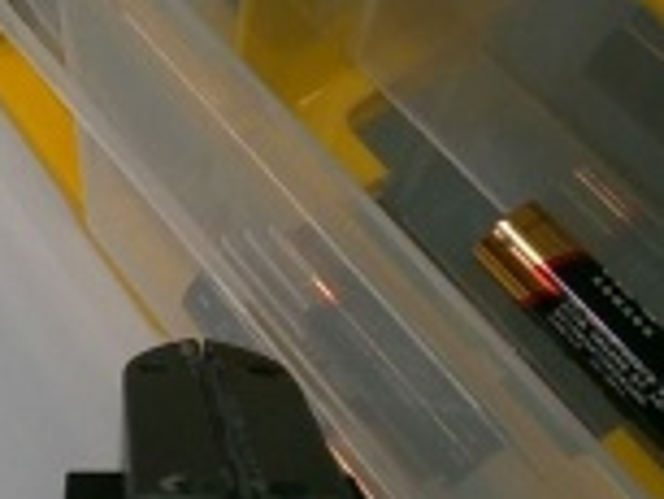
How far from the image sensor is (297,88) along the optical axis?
0.654 ft

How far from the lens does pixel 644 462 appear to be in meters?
0.177

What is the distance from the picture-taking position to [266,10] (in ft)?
0.570

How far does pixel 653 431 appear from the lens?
0.182m

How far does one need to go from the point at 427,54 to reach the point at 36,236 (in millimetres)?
156

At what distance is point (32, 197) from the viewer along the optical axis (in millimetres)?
315

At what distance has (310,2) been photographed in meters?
0.180

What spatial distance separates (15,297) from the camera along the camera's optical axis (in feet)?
0.968

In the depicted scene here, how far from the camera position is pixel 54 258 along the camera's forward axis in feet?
0.998

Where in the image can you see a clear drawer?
(162, 67)

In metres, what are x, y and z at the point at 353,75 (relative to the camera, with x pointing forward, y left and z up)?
(0.208, -0.003, 0.036)

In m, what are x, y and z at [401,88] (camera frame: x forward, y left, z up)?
(0.211, -0.013, 0.033)
